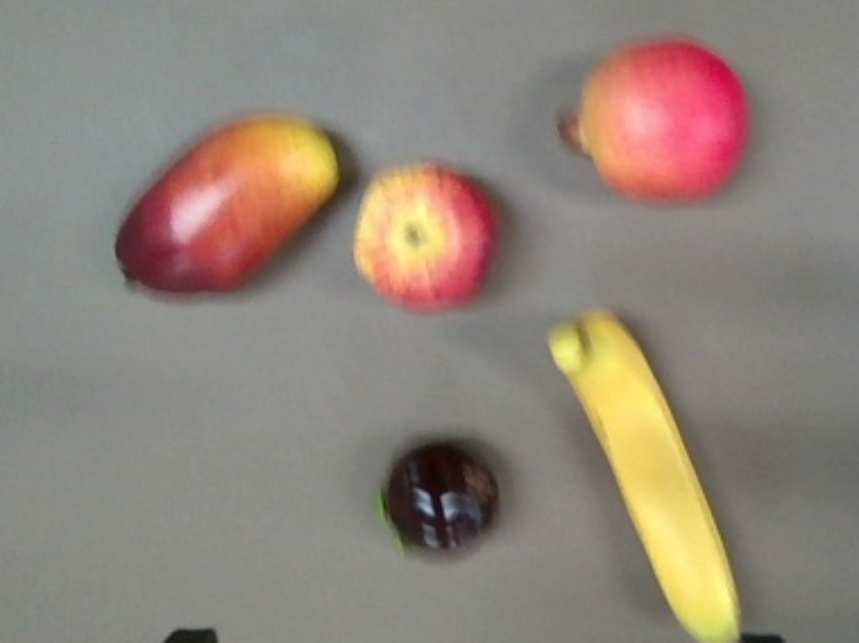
In a mirrored, selfie-style preview of this shot, which way from the banana is the apple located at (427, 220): right or left?
Answer:
right
Gust hitting the banana on its centre-facing side: would it move left or right in the photo?
Answer:
right
Treating the picture as a map oriented with north at the top, which is further south: the banana or the apple?
Answer:
the banana
If the centre marker had to be moved to sit on the oval fruit located at (257, 175), should the marker go right or left?
Answer:
left
If we want the apple and the oval fruit located at (257, 175) less likely to touch, which way should the oval fruit located at (257, 175) be nudged sideways in the picture, left or right?
Answer:
left
